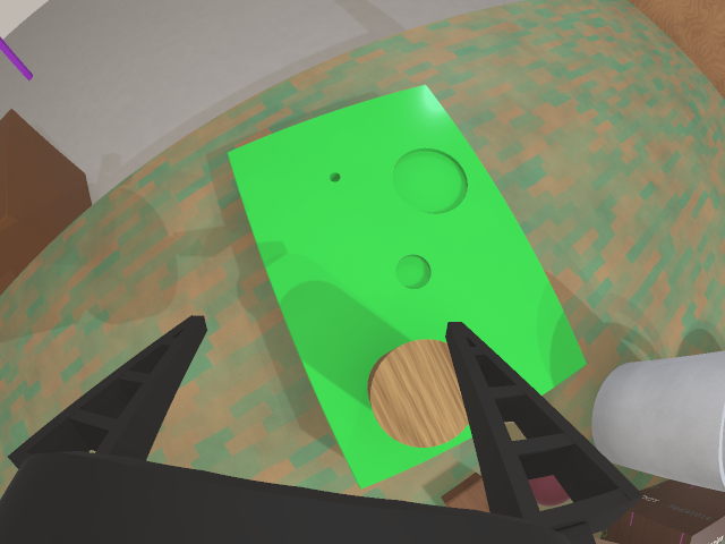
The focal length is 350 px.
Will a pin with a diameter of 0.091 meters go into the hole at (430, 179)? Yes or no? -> no
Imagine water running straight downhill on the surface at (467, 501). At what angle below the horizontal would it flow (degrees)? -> 0
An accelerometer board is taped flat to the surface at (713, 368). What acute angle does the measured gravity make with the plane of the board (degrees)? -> 0
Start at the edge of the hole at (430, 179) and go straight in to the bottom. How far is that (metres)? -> 0.003
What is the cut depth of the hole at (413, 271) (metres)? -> 0.003
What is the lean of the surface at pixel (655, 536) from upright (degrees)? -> 0
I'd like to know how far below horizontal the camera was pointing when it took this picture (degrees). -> 75
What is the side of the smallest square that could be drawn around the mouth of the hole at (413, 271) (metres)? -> 0.019
